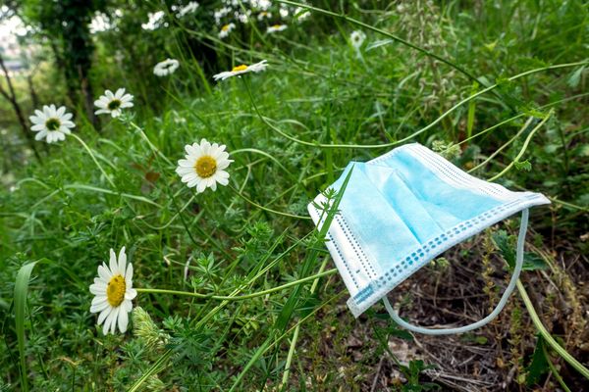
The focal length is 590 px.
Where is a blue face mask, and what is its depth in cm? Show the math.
Position in the image: (412, 221)
Endpoints: (328, 245), (544, 196)
Size in pixels = √((544 - 328)² + (245 - 196)²) = 221 px
True size ≈ 14.7 cm
Distance = focal length × true size / size in pixels = 590 × 14.7 / 221 = 39.2 cm
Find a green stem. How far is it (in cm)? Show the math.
Position in the image: (418, 131)
Endpoints: (280, 134), (586, 61)
Size in pixels = √((586 - 280)² + (134 - 61)²) = 315 px
True size ≈ 25.3 cm
Distance = focal length × true size / size in pixels = 590 × 25.3 / 315 = 47.4 cm
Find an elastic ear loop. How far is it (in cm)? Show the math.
Position in the image: (495, 310)
Endpoints: (417, 332), (522, 259)
Size in pixels = √((522 - 417)² + (332 - 259)²) = 128 px
True size ≈ 8.0 cm
Distance = focal length × true size / size in pixels = 590 × 8.0 / 128 = 36.9 cm
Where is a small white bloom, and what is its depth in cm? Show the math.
Position in the image: (113, 293)
Endpoints: (110, 332), (121, 248)
Size in pixels = √((121 - 110)² + (332 - 248)²) = 85 px
True size ≈ 5.3 cm
Distance = focal length × true size / size in pixels = 590 × 5.3 / 85 = 36.8 cm
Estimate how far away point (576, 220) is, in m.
0.539
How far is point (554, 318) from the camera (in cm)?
46.0
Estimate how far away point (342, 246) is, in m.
0.411
